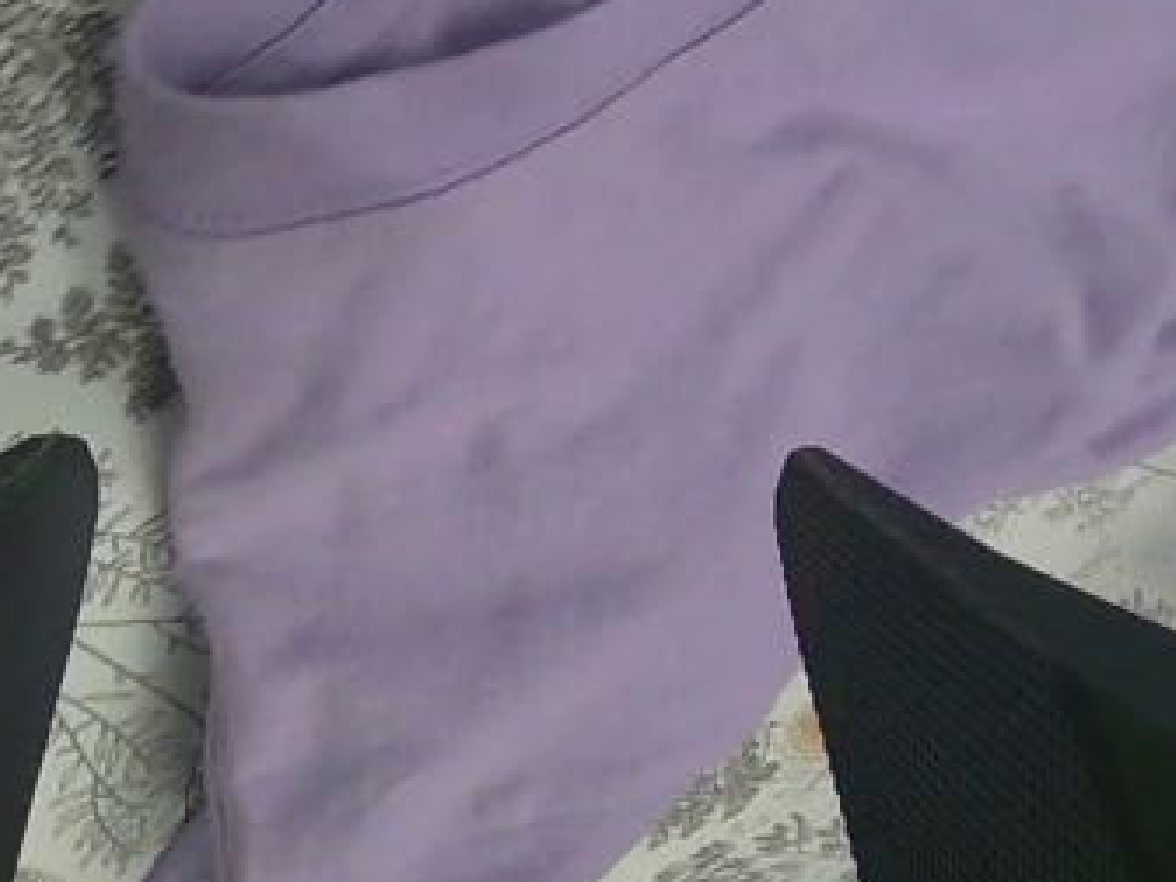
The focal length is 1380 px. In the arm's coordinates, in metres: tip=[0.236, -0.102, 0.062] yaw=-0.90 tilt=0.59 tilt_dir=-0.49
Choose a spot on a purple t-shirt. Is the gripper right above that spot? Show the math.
Purple t-shirt: pixel (964, 26)
Going straight down, the gripper lands at: (267, 287)
Gap right in the image ~ 0.134 m
Gap up in the image ~ 0.000 m
Image right, in the arm's axes = (cos(yaw), sin(yaw)) = (cos(-0.90), sin(-0.90)) = (0.622, -0.783)
Image up, in the arm's axes = (-sin(yaw), cos(yaw)) = (0.783, 0.622)
Move = gap right * image right + gap up * image up = 0.134 * (0.622, -0.783) + 0.000 * (0.783, 0.622) = (0.083, -0.105) m
Goal = tip + move = (0.236, -0.102) + (0.083, -0.105) = (0.319, -0.207) m
Length of the move = sqrt(0.083**2 + (-0.105)**2) = 0.134 m
Lined up (within 0.02 m)? 0.134 >= 0.02, so no
